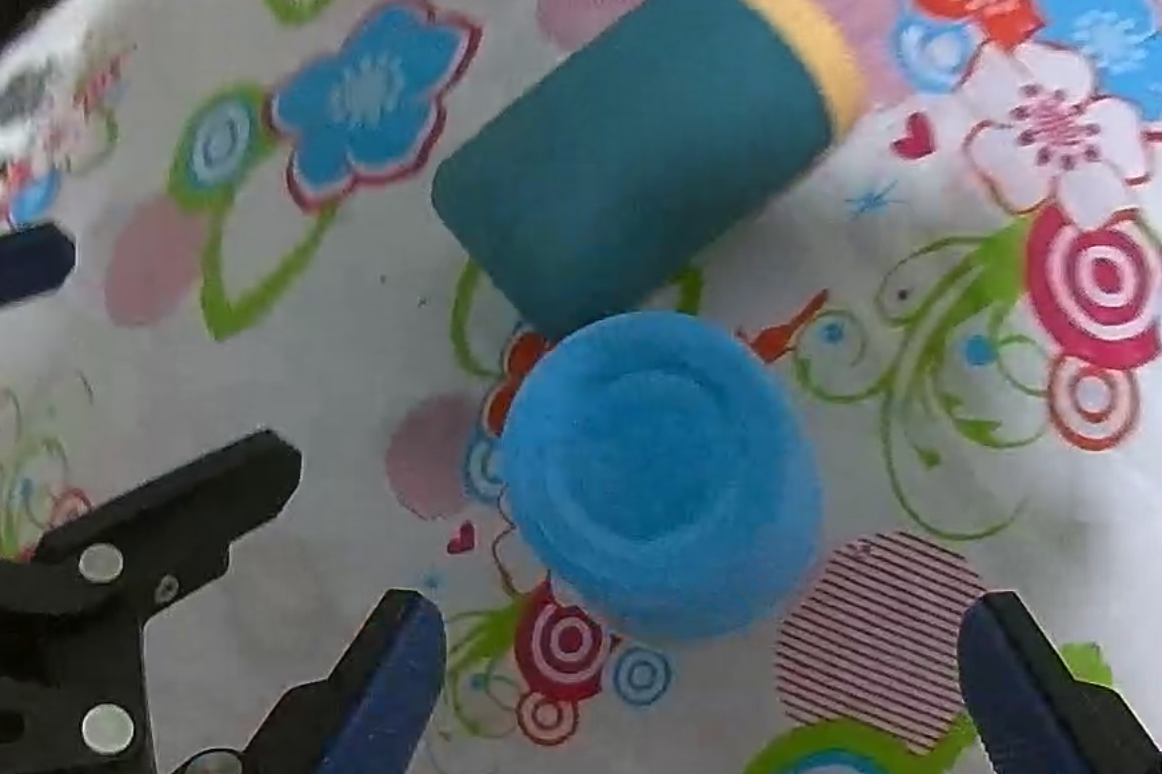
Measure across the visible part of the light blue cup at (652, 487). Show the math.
True span ≈ 5.3 cm
Opposite edges: (541, 562), (787, 398)
Span in pixels = √((787 − 541)² + (562 − 398)²) = 296 px
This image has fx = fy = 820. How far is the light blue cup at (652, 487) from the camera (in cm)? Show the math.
Depth = focal length × true span / span in pixels = 820 × 5.3 / 296 = 14.7 cm
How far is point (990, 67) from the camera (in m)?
0.250
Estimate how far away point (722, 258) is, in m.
0.241
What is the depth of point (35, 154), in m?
0.297
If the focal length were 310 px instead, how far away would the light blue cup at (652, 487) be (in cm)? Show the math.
Depth = focal length × true span / span in pixels = 310 × 5.3 / 296 = 5.6 cm
